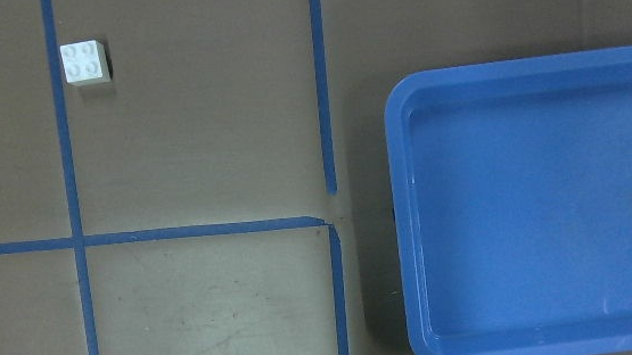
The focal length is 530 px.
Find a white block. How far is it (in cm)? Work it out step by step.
Pixel: (84, 57)
Edge pixels: (64, 67), (106, 59)
Size in the image = √((106 − 64)² + (67 − 59)²) = 43 px
Actual size ≈ 3.6 cm
Depth = focal length × actual size / size in the image = 530 × 3.6 / 43 = 44.4 cm
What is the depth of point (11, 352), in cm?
49.7
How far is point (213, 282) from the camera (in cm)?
48.6
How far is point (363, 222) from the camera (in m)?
0.479
